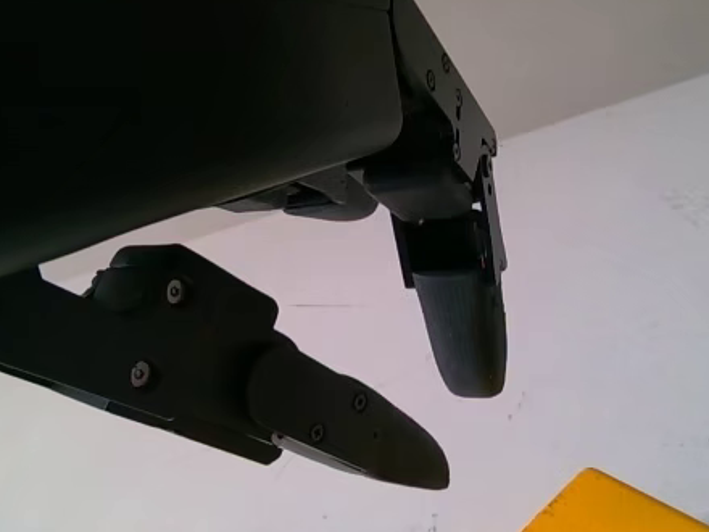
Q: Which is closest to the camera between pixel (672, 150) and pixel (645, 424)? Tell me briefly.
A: Pretty sure it's pixel (645, 424).
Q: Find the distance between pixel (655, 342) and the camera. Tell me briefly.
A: Approximately 283 mm.
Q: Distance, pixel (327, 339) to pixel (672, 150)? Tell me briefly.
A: ~237 mm
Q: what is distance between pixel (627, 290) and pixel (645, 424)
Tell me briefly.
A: Around 80 mm, point to point.
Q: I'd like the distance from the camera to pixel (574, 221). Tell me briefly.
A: Somewhere near 373 mm.
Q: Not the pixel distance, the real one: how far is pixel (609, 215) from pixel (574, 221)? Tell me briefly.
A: About 20 mm.
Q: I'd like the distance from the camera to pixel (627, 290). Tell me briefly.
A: About 313 mm.
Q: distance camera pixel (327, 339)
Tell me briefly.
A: Close to 377 mm.
